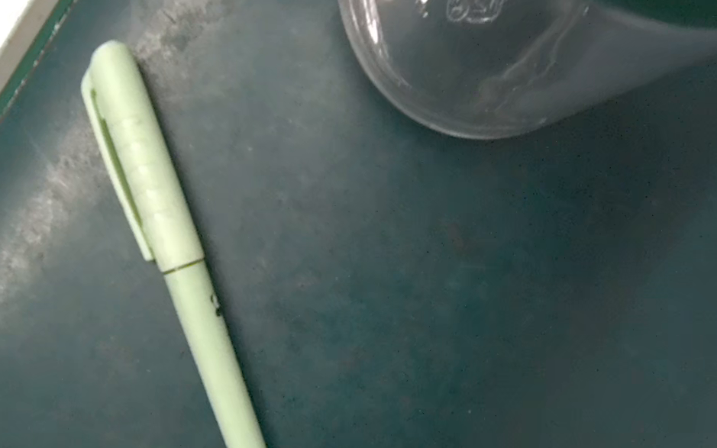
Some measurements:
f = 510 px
Need depth of point column 467, row 167 from the camera. Answer: 166 mm.
Depth estimate for point column 548, row 124, please. Answer: 169 mm.
How far away does point column 260, row 311 sit from the point where this was shot? Answer: 155 mm.
Which object lies further away from the lens, point column 37, row 179 or point column 663, row 175? Answer: Point column 663, row 175.
Report the point-to-point distance between point column 467, row 167 and point column 37, row 179. Answer: 128 mm.
For this image, determine the depth of point column 477, row 299. Answer: 165 mm.
What's the camera depth reading for point column 86, row 172? Answer: 148 mm.
How far is point column 86, row 172 located from point column 477, row 299? Answer: 124 mm.
